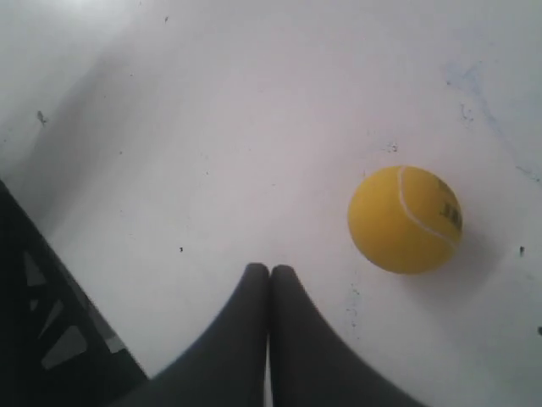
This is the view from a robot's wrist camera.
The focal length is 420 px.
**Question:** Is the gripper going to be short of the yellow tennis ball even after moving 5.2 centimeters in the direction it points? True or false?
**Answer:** true

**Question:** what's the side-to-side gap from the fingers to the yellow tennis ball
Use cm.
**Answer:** right 6.7

